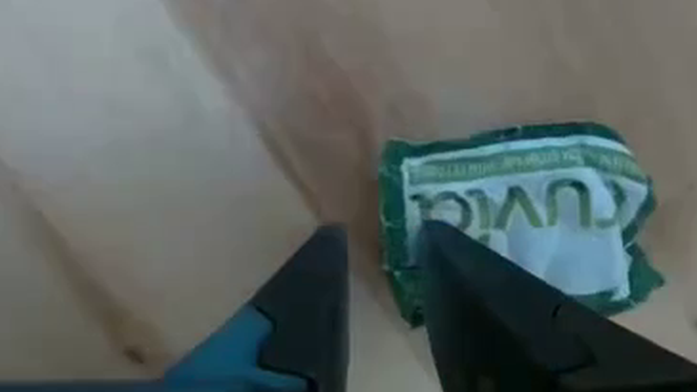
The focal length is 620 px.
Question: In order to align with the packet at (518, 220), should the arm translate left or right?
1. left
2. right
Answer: 2

